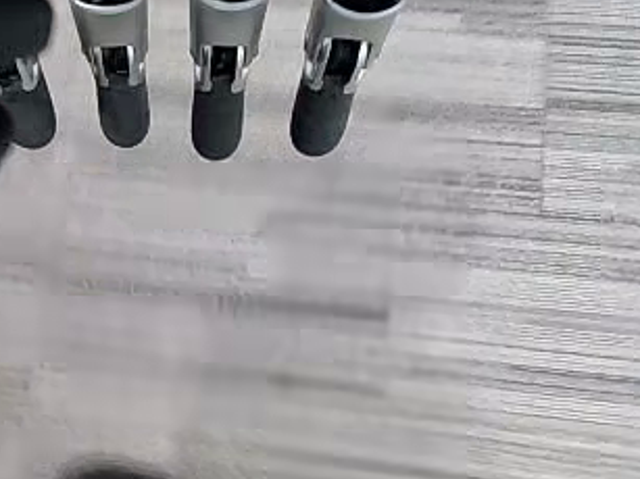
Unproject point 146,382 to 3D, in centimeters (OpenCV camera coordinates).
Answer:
(-16.2, 13.6, 60.2)

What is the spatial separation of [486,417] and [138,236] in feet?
1.185

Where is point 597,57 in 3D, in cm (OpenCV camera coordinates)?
(25.2, -16.9, 72.1)

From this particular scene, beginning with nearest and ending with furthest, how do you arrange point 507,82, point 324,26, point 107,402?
point 324,26
point 107,402
point 507,82

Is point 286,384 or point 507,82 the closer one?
point 286,384

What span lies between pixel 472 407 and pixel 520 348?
68 mm

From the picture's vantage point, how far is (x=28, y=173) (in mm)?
649

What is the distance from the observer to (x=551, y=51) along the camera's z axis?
0.720 metres

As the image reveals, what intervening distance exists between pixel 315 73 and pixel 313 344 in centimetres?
48.1

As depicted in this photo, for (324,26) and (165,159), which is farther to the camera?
(165,159)

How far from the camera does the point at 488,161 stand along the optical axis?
686 mm

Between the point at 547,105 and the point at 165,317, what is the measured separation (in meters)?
0.414

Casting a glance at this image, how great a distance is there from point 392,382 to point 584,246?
0.211 m

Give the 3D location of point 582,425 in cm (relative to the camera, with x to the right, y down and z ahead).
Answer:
(21.9, 16.3, 62.4)

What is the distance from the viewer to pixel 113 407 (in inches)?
23.33

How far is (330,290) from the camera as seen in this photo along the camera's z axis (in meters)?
0.641

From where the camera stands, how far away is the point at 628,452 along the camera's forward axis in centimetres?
62.0

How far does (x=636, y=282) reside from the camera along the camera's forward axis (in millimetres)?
662

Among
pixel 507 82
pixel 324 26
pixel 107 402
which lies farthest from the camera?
pixel 507 82

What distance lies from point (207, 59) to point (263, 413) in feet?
1.577

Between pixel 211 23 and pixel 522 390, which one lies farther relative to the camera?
pixel 522 390

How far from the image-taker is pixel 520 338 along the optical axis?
25.24 inches

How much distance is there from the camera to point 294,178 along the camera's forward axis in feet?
2.194
